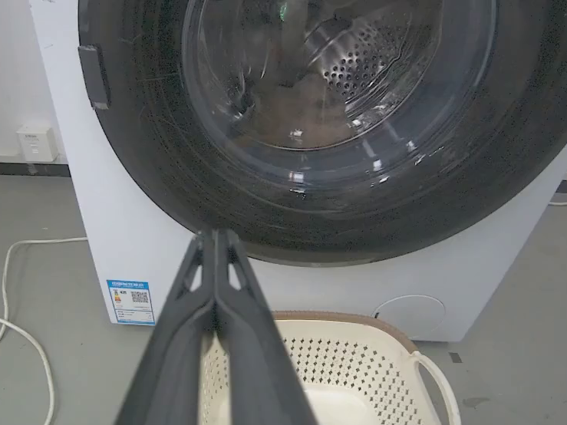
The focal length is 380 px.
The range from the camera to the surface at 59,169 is 105.7 cm.
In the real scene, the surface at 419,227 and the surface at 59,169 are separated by 103.7 cm, point to point.
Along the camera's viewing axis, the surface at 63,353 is 60.3 cm out.
